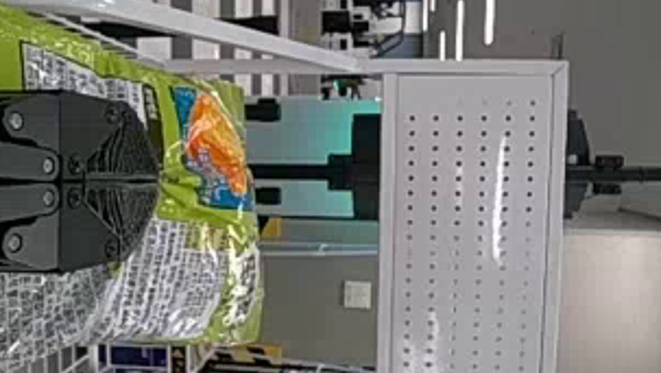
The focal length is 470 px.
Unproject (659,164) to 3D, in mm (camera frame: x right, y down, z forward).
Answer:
(1680, -111, 2440)

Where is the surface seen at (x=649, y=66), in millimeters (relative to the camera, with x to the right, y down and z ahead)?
(1714, -647, 2566)

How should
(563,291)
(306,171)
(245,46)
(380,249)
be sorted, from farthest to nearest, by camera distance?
(563,291) → (306,171) → (380,249) → (245,46)

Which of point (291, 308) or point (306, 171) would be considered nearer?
point (306, 171)

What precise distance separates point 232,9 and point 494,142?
4.000m

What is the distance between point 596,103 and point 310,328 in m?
2.368

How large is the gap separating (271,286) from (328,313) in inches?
12.00

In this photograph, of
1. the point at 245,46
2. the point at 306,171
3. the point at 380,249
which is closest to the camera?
the point at 245,46

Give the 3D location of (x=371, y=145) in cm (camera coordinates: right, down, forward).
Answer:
(12.8, -12.9, 148.2)

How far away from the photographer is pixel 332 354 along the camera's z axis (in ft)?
7.525

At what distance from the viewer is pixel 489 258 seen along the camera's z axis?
1.709ft

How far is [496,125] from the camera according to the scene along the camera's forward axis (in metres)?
0.509

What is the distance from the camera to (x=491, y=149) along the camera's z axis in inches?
20.12

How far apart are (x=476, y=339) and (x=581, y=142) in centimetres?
111.1

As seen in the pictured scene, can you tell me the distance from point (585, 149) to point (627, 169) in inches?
4.71

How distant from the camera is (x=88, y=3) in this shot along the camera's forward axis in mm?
288

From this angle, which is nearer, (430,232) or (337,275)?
(430,232)

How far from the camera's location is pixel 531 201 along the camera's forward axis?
0.515m

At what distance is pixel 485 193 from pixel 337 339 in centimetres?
191.6

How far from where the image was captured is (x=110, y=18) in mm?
304

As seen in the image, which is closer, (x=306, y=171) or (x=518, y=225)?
(x=518, y=225)

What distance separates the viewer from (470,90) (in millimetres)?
508

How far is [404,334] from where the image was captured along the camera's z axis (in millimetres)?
532
